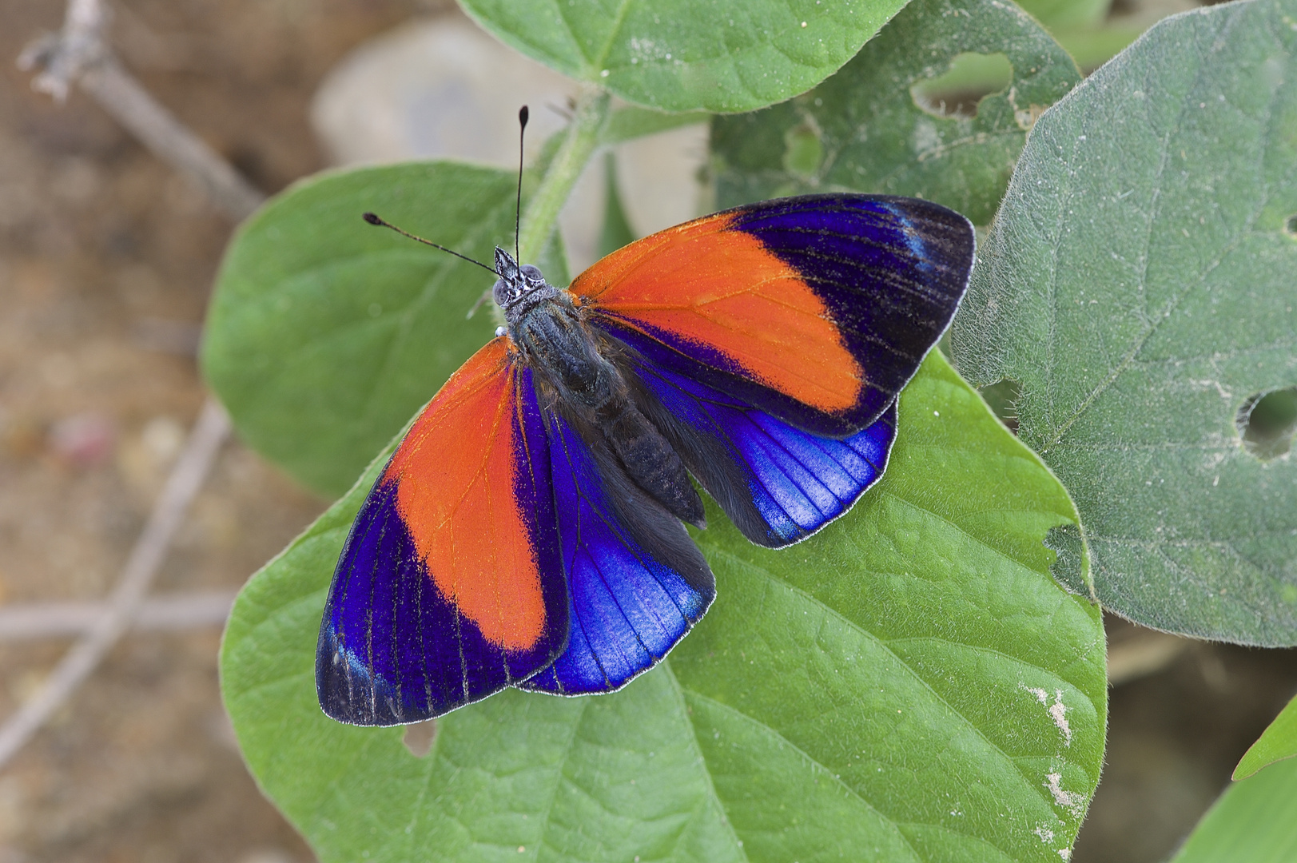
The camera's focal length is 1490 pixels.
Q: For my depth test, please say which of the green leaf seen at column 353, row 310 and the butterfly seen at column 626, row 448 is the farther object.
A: The green leaf.
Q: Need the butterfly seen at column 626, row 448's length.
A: 5.0 cm.
